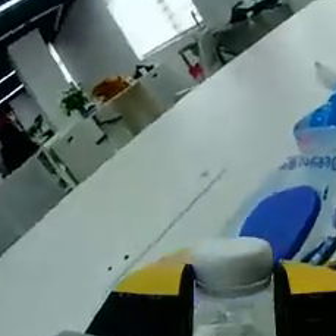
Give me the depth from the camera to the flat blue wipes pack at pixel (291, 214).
31.7 centimeters
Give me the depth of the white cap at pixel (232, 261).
10.8 centimeters
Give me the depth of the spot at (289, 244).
28.7 centimeters
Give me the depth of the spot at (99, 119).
346.7 centimeters
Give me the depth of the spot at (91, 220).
69.5 centimeters
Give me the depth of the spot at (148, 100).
338.8 centimeters
